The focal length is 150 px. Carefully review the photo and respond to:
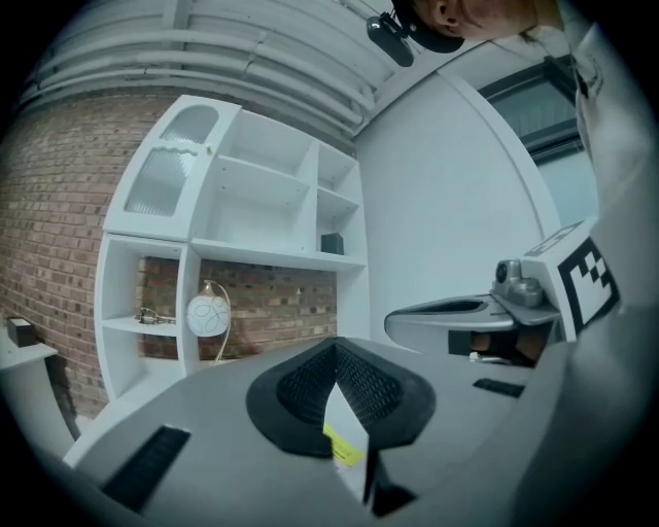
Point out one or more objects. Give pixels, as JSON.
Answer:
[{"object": "book", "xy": [344, 442]}]

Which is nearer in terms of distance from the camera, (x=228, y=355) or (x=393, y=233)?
(x=228, y=355)

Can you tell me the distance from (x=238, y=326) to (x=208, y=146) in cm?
73.2

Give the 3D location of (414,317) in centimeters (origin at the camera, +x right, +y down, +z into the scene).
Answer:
(6.3, 4.3, 10.9)

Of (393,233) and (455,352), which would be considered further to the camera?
(393,233)

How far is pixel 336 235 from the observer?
710 mm

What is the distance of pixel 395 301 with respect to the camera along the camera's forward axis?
3.062 ft

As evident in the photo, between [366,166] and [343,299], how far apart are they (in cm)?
117.2

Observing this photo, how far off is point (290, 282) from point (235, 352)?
439 millimetres

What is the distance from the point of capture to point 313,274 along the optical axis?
89.7cm

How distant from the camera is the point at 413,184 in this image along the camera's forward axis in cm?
88.8

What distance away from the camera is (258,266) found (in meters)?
0.729

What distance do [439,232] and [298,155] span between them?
2.943ft

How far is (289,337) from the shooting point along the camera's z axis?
0.752m

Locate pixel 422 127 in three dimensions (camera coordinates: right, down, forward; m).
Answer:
(0.636, -0.954, 0.807)

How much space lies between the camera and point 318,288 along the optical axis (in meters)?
0.901

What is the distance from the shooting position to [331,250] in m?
0.708
